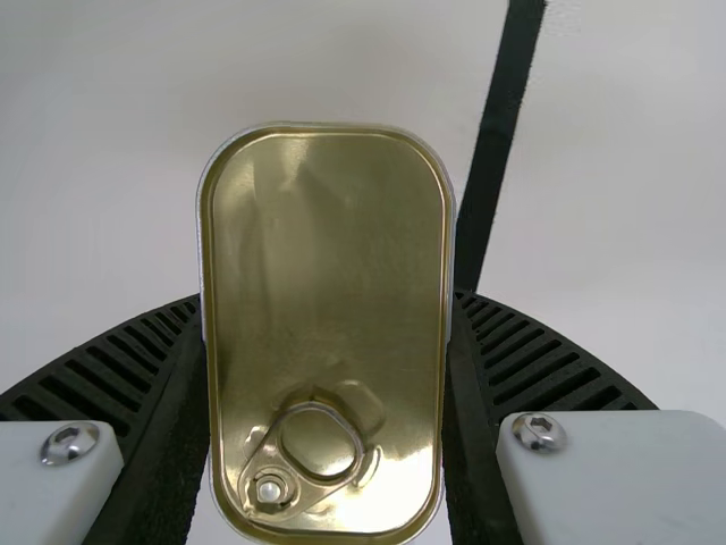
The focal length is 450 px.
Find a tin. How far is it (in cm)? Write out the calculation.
Position in the image: (322, 245)
Edges: (203, 333), (447, 333)
Apparent span = 447 − 203 = 244 px
True span ≈ 5.2 cm
Distance = focal length × true span ÷ apparent span = 450 × 5.2 ÷ 244 = 9.6 cm
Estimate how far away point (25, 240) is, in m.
0.23
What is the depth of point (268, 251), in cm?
9.3
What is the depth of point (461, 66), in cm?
23.3
